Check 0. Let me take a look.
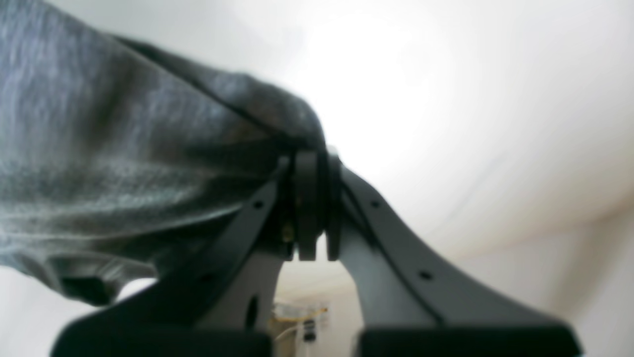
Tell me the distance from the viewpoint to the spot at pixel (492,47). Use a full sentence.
The spot at pixel (492,47) sits 19.8 inches from the camera.
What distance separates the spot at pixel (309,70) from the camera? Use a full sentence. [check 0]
Along the camera's viewing axis, the spot at pixel (309,70) is 19.3 inches out.
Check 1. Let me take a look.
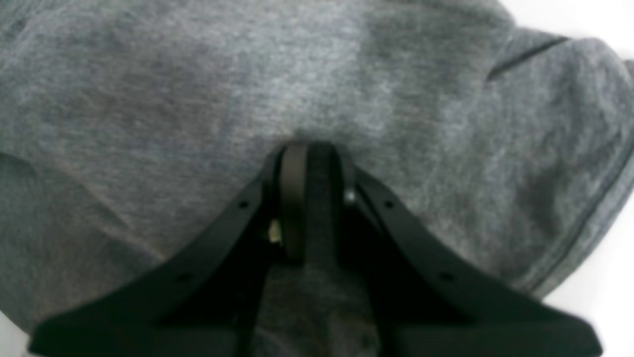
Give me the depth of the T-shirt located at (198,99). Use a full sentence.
Relative to the camera, the T-shirt located at (198,99) sits at a depth of 4.7 inches.
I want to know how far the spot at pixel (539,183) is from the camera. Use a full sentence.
The distance from the camera to the spot at pixel (539,183) is 4.3 inches.
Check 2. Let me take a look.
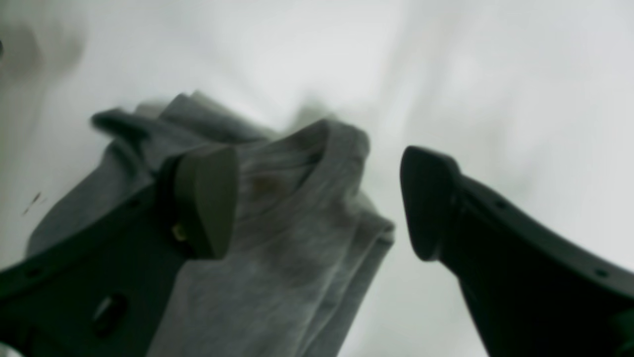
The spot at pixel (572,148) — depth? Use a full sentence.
From the viewpoint of this photo, the spot at pixel (572,148) is 7.5 inches away.
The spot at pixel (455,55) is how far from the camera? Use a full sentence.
The distance between the camera and the spot at pixel (455,55) comes out to 8.5 inches.
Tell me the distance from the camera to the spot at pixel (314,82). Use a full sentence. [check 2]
The estimated depth of the spot at pixel (314,82) from the camera is 9.0 inches.
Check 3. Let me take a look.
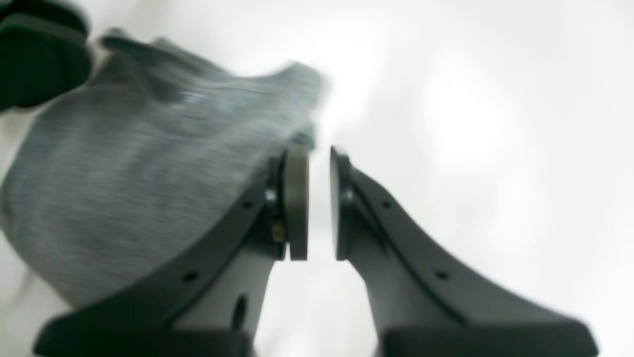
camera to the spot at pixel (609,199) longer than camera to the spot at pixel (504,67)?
No.
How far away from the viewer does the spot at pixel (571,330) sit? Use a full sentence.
The camera is separated from the spot at pixel (571,330) by 1.5 inches.
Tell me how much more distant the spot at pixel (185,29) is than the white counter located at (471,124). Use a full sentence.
The range offset of the spot at pixel (185,29) beyond the white counter located at (471,124) is 1.9 inches.
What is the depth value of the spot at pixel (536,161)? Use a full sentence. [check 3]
As far as I can tell, the spot at pixel (536,161) is 9.5 inches from the camera.
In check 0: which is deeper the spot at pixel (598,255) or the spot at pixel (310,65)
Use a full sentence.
Of the spot at pixel (598,255) and the spot at pixel (310,65), the more distant from the viewpoint is the spot at pixel (598,255).
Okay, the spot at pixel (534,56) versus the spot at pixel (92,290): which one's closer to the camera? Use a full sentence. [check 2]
Out of the spot at pixel (534,56) and the spot at pixel (92,290), closest to the camera is the spot at pixel (92,290).
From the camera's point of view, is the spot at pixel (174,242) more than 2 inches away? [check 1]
Yes.
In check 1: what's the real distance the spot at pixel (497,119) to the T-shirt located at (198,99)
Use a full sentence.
Taking depth into account, the spot at pixel (497,119) and the T-shirt located at (198,99) are 5.0 inches apart.
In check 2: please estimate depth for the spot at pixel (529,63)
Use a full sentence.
Seen from the camera, the spot at pixel (529,63) lies at a depth of 8.1 inches.
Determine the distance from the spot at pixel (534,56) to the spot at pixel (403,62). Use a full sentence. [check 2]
Measured in 3D, the distance from the spot at pixel (534,56) to the spot at pixel (403,62) is 3.8 inches.
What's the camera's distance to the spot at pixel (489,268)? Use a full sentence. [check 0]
The photo places the spot at pixel (489,268) at a depth of 55.0 inches.
